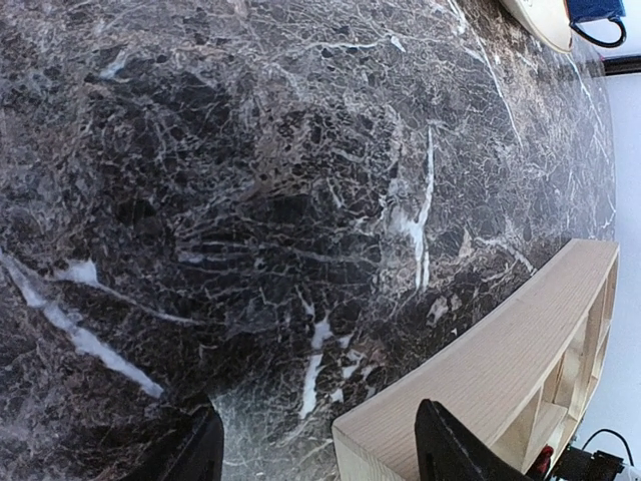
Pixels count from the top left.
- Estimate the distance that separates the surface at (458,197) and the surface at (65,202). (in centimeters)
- Roughly 15.8 cm.
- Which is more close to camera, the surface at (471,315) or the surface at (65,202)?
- The surface at (65,202), I think.
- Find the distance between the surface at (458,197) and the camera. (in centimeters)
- That's 15.5 cm.
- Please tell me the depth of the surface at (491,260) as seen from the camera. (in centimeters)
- Around 17.8 cm.
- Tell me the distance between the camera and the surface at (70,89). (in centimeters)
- Roughly 6.8 cm from the viewpoint.
